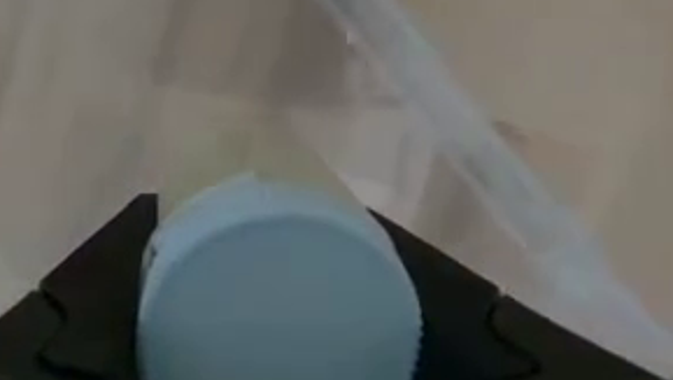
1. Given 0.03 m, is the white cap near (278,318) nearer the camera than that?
No.
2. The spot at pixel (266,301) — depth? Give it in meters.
About 0.071 m.
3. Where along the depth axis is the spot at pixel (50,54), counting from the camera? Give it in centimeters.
About 18.9 cm.
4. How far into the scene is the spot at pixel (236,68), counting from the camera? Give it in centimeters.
About 19.7 cm.
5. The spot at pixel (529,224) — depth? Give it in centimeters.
About 22.1 cm.
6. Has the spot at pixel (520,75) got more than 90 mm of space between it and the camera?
Yes.
